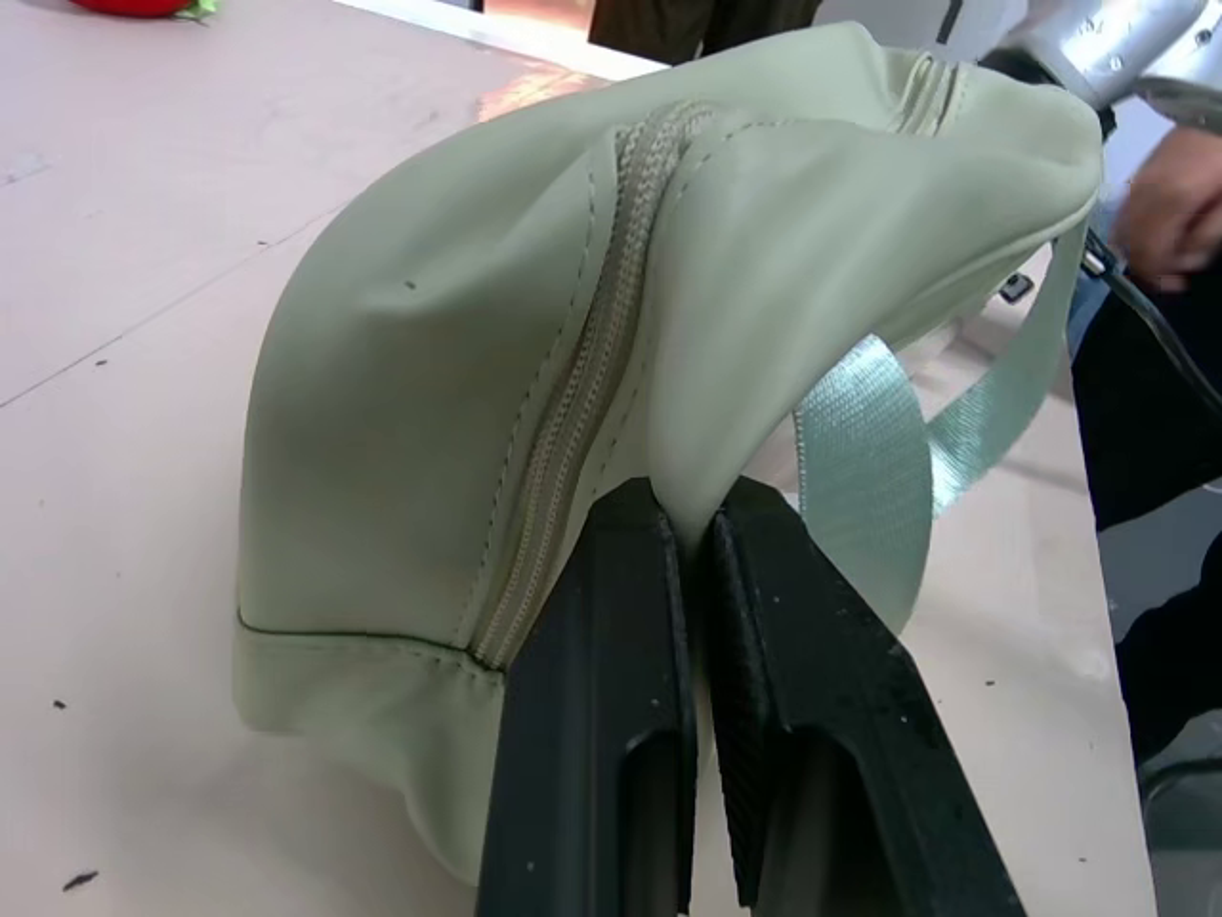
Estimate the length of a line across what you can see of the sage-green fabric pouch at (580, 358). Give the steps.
Real span: about 18.4 cm
Edges: (247, 721), (872, 42)
Span in the image = sqrt((872 - 247)^2 + (721 - 42)^2) = 923 px
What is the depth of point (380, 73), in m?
0.54
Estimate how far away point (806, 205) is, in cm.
9.4
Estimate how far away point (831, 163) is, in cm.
9.8
